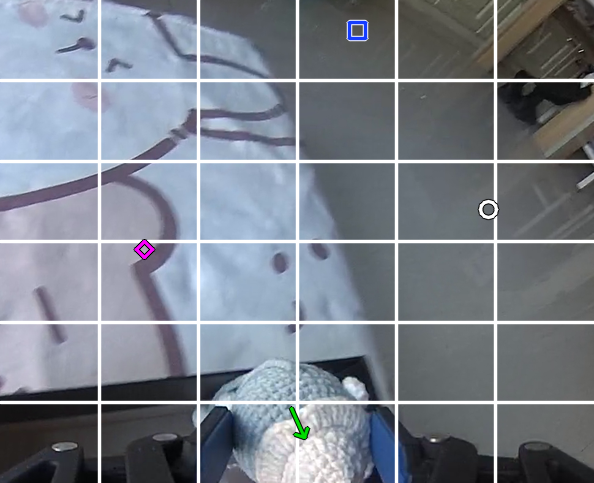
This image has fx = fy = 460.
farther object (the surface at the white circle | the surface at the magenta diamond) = the surface at the white circle
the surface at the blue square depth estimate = 1247 mm
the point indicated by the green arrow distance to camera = 123 mm
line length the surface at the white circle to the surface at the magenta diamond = 935 mm
